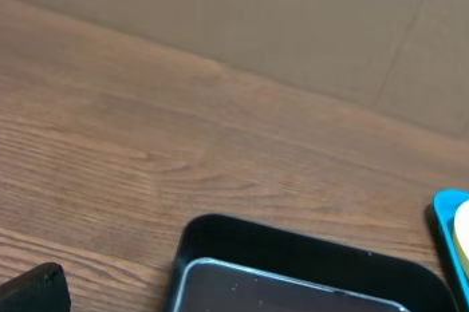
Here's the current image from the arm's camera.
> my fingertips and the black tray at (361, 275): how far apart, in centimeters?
That's about 23.3 cm.
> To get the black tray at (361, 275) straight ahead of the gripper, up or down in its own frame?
Move down.
